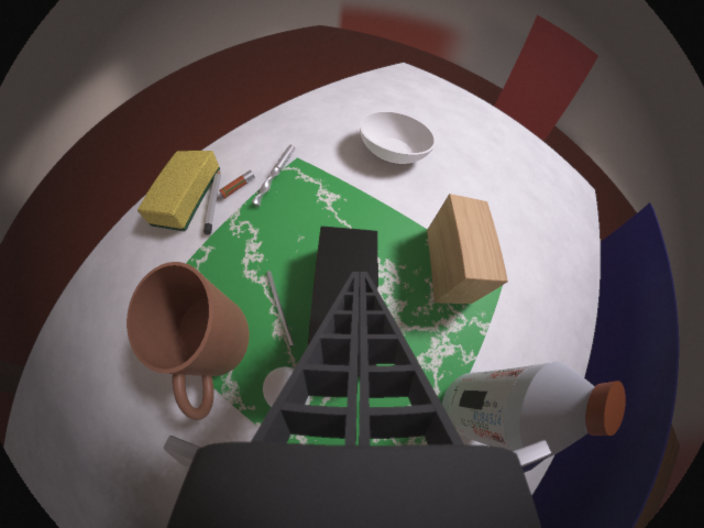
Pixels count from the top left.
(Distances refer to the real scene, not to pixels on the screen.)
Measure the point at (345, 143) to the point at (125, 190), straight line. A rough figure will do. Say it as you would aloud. one hundred ninety-five centimetres
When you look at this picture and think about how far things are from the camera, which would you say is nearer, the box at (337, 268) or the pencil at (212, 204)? the box
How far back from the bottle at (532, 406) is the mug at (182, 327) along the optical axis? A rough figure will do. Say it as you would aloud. eleven centimetres
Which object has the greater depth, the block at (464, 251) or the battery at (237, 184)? the battery
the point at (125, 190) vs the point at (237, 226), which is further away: the point at (125, 190)
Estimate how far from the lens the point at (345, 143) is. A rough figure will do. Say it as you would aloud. thirty-five centimetres
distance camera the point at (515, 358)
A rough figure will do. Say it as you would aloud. twenty-three centimetres
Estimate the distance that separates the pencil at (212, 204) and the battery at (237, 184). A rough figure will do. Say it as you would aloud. four centimetres
